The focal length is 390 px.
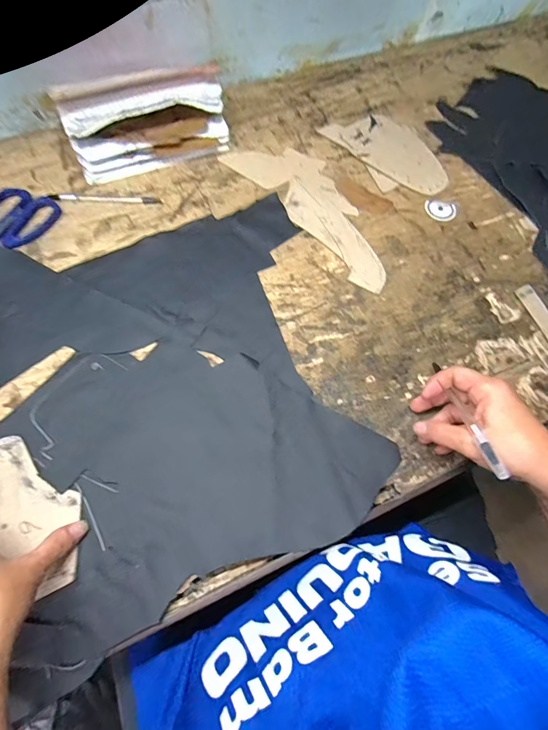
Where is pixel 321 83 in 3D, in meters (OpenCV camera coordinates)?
(0.074, -0.440, 0.606)

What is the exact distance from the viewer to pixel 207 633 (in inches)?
14.11

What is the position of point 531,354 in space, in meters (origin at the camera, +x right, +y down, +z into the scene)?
(0.284, -0.012, 0.428)

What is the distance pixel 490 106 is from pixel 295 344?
1.658ft

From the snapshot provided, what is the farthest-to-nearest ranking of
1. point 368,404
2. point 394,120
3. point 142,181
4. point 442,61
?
1. point 442,61
2. point 394,120
3. point 142,181
4. point 368,404

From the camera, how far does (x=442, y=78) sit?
0.623 meters

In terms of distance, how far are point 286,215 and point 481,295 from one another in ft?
0.831

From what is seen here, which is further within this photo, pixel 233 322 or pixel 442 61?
pixel 442 61

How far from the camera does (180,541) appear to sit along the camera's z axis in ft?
1.094

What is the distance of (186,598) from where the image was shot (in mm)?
322

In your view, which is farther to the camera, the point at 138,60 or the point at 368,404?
the point at 138,60

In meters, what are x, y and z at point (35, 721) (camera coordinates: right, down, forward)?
(-0.413, 0.617, 0.671)

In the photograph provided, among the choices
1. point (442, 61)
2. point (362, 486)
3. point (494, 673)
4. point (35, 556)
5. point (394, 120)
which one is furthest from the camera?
point (442, 61)

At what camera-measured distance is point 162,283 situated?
43.8 centimetres

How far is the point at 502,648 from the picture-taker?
0.616 feet

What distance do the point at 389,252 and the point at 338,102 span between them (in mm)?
284

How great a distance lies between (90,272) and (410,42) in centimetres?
66.6

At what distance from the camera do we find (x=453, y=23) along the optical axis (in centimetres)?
67.7

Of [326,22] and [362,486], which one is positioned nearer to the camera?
[362,486]

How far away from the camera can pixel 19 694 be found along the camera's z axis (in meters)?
0.276

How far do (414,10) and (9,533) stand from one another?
0.894 m

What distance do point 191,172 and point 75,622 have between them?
501 millimetres

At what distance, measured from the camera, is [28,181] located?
491mm
